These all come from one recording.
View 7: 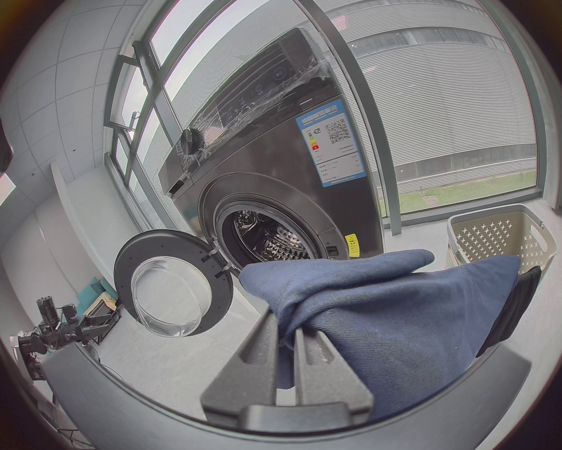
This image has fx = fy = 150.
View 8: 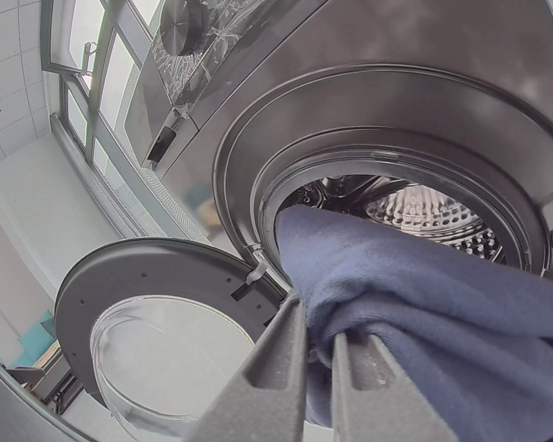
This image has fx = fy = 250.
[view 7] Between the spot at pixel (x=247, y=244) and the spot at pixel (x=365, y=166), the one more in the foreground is the spot at pixel (x=365, y=166).
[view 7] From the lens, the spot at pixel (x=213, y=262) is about 48.4 cm away.
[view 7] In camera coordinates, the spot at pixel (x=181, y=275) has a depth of 42.3 cm.
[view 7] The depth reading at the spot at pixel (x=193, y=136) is 27.0 cm.
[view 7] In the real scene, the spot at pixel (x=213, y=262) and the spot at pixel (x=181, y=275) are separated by 11.3 cm, point to point.
